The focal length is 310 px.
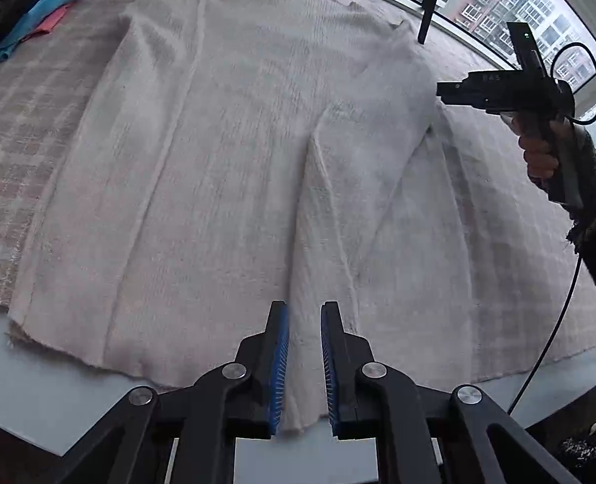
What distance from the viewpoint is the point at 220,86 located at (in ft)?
0.785

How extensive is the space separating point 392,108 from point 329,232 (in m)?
0.184

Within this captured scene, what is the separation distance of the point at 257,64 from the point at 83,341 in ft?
0.915

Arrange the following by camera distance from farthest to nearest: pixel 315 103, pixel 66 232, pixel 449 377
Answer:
pixel 315 103 → pixel 449 377 → pixel 66 232

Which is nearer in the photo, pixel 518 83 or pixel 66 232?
pixel 66 232

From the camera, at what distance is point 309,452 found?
0.527ft

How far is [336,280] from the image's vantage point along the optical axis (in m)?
0.203

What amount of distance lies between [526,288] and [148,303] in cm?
37.3

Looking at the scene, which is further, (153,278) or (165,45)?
(165,45)

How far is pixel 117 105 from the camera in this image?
0.193 m

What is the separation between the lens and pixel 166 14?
0.252 meters

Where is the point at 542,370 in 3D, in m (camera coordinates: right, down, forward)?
(0.275, 0.153, 0.246)

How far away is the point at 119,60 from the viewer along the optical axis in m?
0.208

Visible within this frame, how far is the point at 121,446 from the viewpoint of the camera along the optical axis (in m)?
0.048

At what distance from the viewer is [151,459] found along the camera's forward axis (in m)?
0.051

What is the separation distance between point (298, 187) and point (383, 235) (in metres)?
0.078

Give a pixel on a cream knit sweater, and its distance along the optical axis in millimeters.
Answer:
(221, 131), 220 millimeters

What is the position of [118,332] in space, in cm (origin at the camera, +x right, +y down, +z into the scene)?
(-10.1, 5.3, 14.8)
